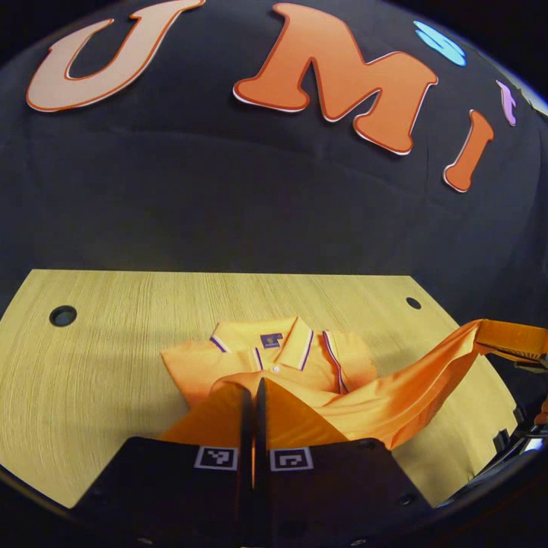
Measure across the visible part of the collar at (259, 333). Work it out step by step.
Real span: about 16.8 cm
Edge pixels: (217, 324), (310, 345)
Span in the image = sqrt((310 - 217)^2 + (345 - 324)^2) = 95 px
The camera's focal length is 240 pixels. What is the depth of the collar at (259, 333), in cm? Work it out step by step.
Distance = focal length * real span / span in the image = 240 * 16.8 / 95 = 42.4 cm
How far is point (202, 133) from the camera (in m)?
0.312
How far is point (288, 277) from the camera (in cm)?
59.9
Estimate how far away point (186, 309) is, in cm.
44.0
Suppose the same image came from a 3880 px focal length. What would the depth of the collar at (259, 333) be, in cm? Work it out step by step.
Distance = focal length * real span / span in the image = 3880 * 16.8 / 95 = 686.1 cm
